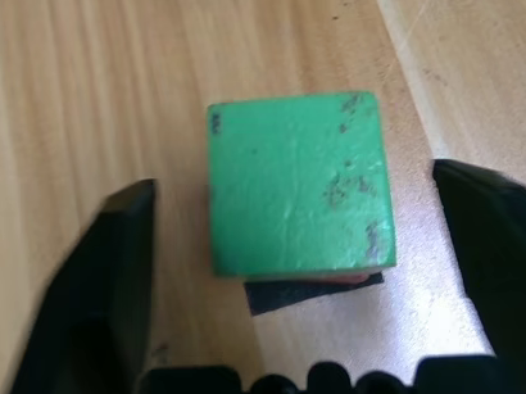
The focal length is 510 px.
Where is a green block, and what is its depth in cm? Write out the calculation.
Position in the image: (300, 189)
Edges: (292, 98), (306, 276)
Span in pixels = sqrt((306 - 292)^2 + (276 - 98)^2) = 179 px
Actual span ≈ 4.1 cm
Distance from the camera = focal length * actual span / span in pixels = 510 * 4.1 / 179 = 11.7 cm
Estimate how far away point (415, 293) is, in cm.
17.8
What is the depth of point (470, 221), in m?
0.104
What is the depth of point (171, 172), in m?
0.199
